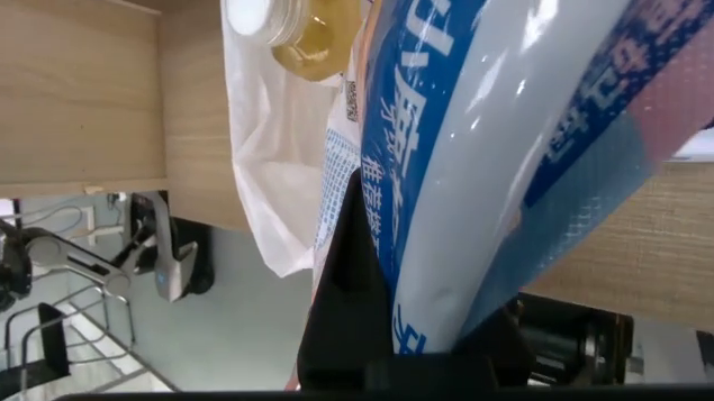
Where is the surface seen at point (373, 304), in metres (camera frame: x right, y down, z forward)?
(0.003, 0.021, 0.073)

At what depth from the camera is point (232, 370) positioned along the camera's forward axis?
5.915ft

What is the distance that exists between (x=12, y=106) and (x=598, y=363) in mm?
1050

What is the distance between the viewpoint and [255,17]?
7.34 inches

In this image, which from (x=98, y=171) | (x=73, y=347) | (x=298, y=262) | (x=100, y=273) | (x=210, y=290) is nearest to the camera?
(x=298, y=262)

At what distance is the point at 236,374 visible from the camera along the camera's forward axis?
1.783 metres

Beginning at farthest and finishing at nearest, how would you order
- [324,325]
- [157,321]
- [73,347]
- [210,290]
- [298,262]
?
[73,347]
[157,321]
[210,290]
[298,262]
[324,325]

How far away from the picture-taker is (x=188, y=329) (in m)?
2.063

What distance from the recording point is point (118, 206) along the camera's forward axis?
2.345m

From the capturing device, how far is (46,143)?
1.662 feet

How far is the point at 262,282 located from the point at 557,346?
120.2 centimetres

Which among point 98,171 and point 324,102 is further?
point 98,171

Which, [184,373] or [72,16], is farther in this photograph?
[184,373]

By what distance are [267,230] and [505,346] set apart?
0.855 ft

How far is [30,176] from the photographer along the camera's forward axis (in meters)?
0.501

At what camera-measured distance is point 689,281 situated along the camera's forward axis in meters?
0.226

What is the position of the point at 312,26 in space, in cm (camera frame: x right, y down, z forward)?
(-2.3, -9.2, 19.2)

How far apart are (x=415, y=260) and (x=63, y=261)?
1859mm

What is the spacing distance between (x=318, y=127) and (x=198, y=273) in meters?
1.675

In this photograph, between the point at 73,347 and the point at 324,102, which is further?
the point at 73,347

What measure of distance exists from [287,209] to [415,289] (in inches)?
10.02

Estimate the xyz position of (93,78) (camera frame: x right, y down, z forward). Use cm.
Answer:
(-38.7, -18.1, 53.4)

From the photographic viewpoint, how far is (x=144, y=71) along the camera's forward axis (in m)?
0.582
